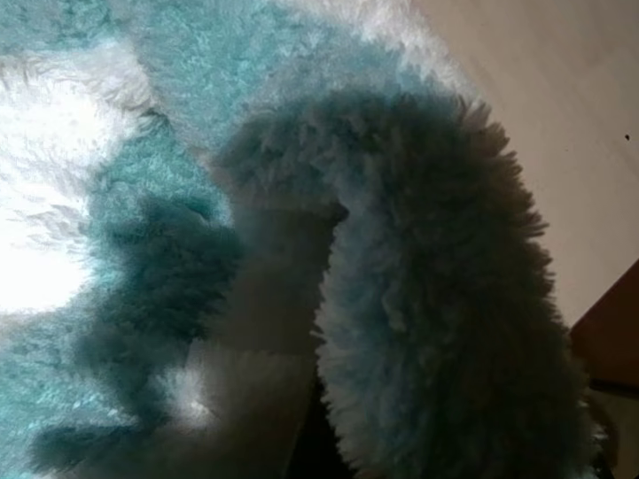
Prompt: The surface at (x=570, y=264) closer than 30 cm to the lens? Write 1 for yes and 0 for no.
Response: 1

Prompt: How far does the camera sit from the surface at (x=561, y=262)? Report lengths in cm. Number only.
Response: 20.8

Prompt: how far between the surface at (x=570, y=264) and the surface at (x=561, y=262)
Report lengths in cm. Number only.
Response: 0.3

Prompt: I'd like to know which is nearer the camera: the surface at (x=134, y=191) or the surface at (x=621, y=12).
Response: surface at (x=134, y=191)

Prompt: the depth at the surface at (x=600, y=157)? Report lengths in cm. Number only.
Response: 21.4

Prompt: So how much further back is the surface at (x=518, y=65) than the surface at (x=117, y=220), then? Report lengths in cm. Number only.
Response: 6.4

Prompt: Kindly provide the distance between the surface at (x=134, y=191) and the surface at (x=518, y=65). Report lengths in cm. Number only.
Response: 14.5

